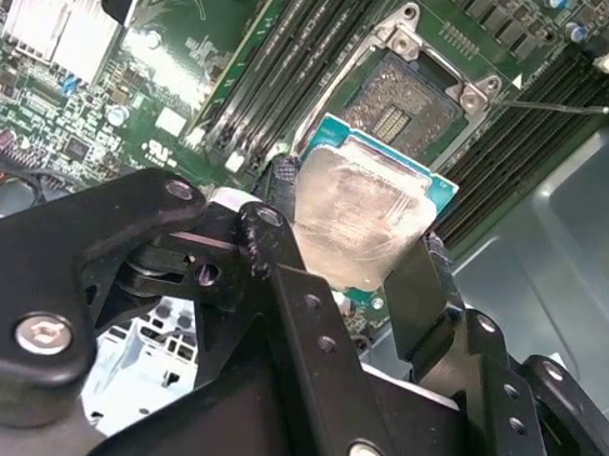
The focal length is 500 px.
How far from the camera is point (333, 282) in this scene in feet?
0.52

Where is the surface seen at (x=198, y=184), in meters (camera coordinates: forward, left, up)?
(0.288, 0.061, 0.025)

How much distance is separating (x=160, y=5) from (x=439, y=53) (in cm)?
13.0

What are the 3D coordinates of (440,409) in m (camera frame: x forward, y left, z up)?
(0.087, -0.025, -0.033)

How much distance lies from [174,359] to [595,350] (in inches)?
7.97

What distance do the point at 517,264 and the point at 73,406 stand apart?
0.807 feet

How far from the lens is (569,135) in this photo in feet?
0.85

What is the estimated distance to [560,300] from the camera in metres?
0.22

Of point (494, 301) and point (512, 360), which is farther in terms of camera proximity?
point (494, 301)

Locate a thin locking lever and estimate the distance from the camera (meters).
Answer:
(557, 108), 0.254 meters

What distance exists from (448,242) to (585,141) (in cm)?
9.2

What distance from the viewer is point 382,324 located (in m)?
0.34

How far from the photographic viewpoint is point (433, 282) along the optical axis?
0.437 feet

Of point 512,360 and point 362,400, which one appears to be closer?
point 362,400

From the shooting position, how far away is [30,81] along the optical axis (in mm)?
261

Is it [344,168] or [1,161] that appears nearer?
[344,168]

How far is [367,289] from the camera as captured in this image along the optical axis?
6.28 inches

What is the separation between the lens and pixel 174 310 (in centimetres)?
35.6
